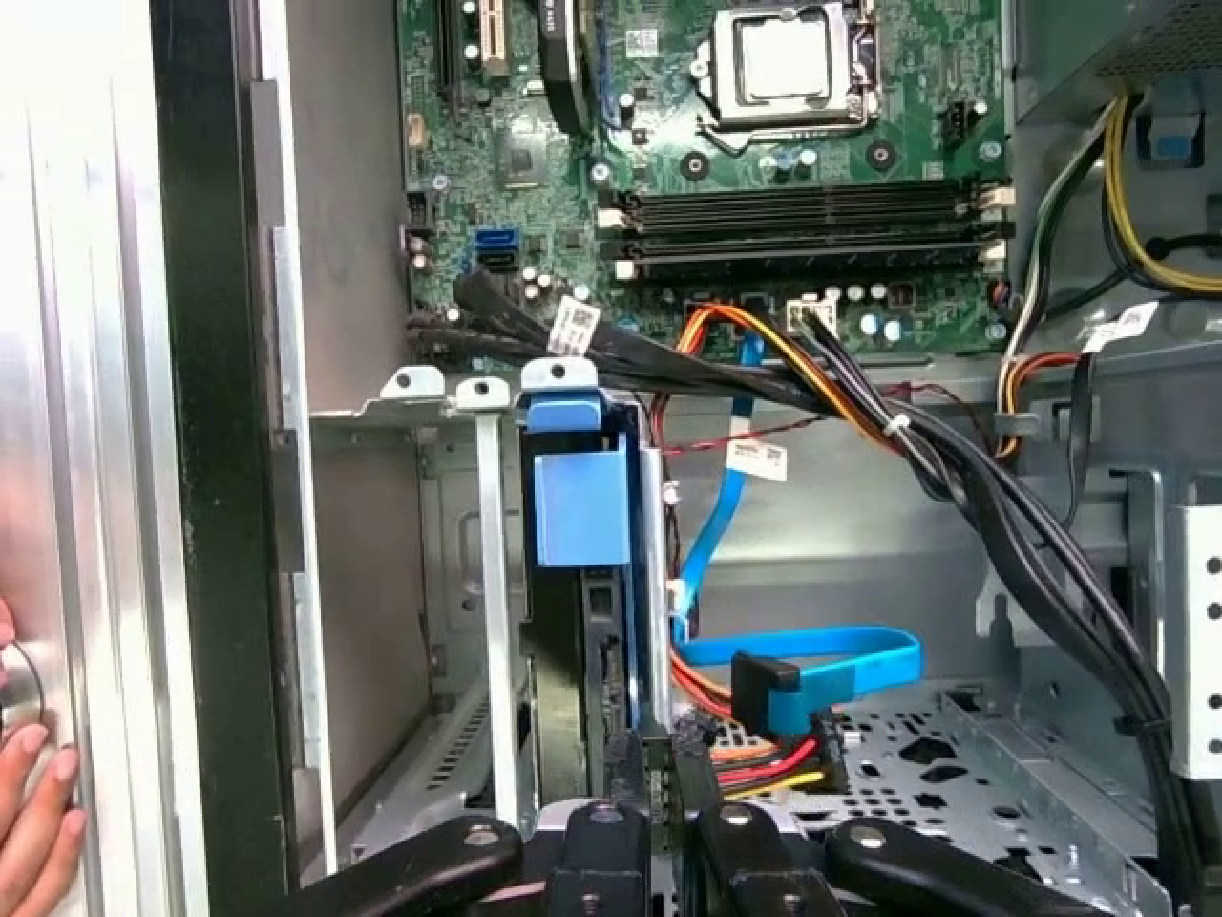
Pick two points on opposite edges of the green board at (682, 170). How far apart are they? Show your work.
Real size ≈ 24.3 cm
Edge pixels: (405, 170), (1005, 170)
Size in the image = 1005 − 405 = 600 px
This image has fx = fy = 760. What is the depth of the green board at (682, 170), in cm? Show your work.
Depth = focal length × real size ÷ size in the image = 760 × 24.3 ÷ 600 = 30.8 cm
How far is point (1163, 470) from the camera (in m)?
0.217
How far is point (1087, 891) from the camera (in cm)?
19.4
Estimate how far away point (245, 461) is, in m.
0.160
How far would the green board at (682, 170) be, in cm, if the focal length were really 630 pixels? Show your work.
Depth = focal length × real size ÷ size in the image = 630 × 24.3 ÷ 600 = 25.5 cm
